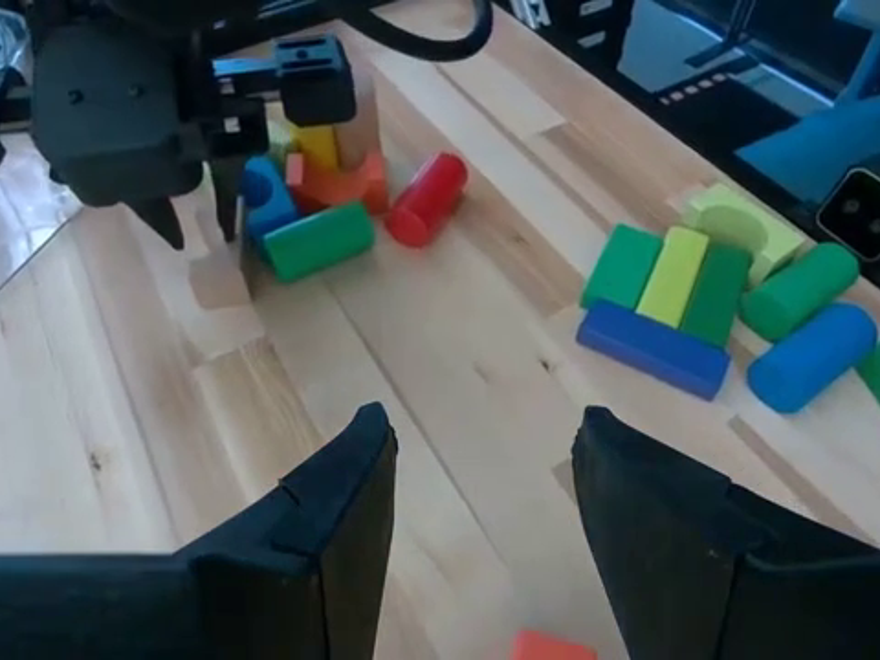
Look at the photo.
Were this image turned on its side clockwise, would the green cylinder at x=781, y=303 be shown below or above the red cylinder at x=424, y=208?
A. below
B. above
A
Is the gripper's horizontal pixel coordinate smaller or larger than the green cylinder at x=781, y=303's, when x is measured from the right edge of the camera image?
A. larger
B. smaller
A
